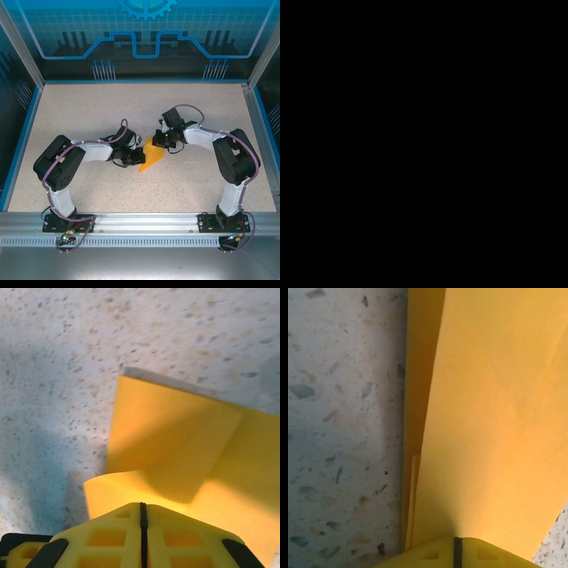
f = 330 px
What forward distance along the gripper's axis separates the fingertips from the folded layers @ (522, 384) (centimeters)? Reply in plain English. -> I'd say 2.4 centimeters.
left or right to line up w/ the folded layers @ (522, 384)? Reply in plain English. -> The folded layers @ (522, 384)? right.
